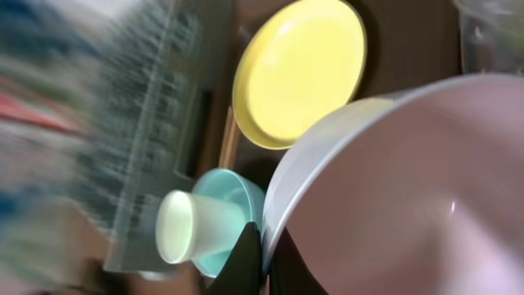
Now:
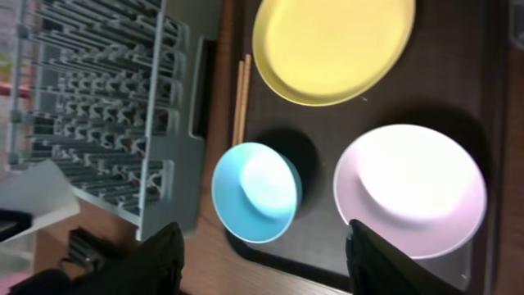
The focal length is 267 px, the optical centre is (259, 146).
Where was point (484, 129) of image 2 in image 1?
hidden
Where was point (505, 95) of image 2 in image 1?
hidden
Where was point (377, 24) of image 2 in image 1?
[338, 71]
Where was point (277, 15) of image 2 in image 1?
[259, 67]
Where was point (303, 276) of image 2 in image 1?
out of view
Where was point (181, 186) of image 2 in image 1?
hidden
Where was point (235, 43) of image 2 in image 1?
[227, 92]
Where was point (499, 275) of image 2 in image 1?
out of view
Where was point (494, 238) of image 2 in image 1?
out of view
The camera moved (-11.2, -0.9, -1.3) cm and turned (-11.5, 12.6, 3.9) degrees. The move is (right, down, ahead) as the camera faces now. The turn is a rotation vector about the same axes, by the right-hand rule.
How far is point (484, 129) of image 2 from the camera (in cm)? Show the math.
In image 1: hidden, so can't triangulate
Estimated depth ≈ 24.3 cm
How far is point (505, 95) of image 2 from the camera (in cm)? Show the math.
In image 1: hidden, so can't triangulate
Estimated depth ≈ 23.5 cm
